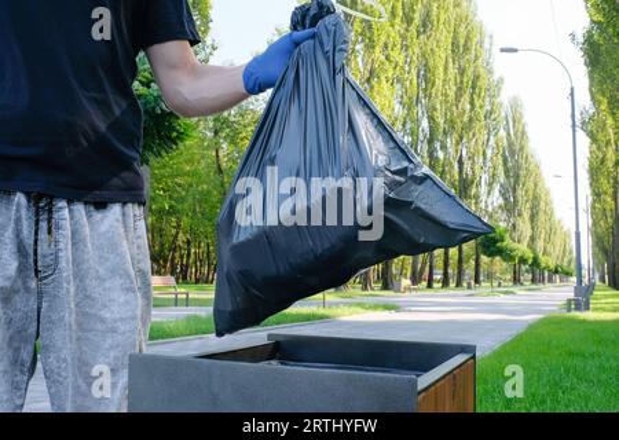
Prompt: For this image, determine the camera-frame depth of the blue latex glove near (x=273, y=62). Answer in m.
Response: The camera is 2.09 metres from the blue latex glove near (x=273, y=62).

